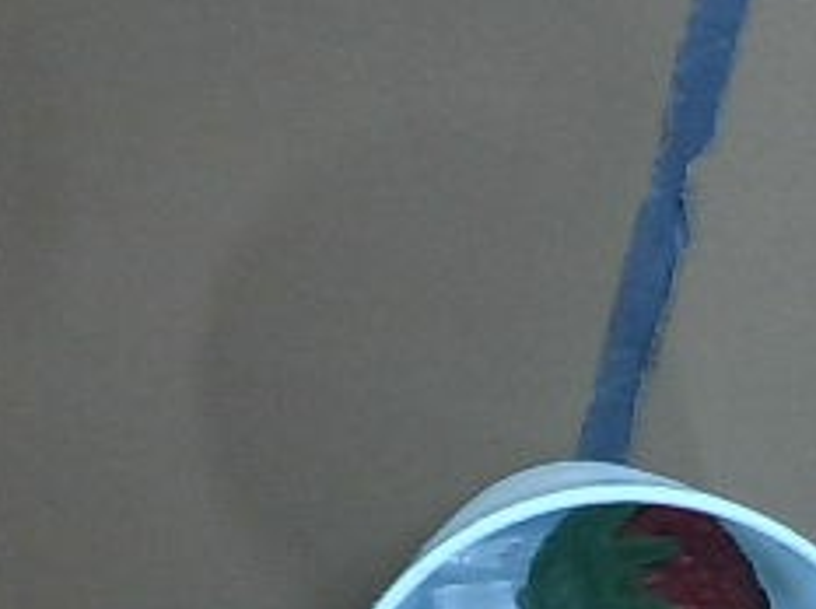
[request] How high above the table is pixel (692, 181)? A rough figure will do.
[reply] It's 0 inches up.
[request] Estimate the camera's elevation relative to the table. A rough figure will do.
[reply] It's 11 inches up.
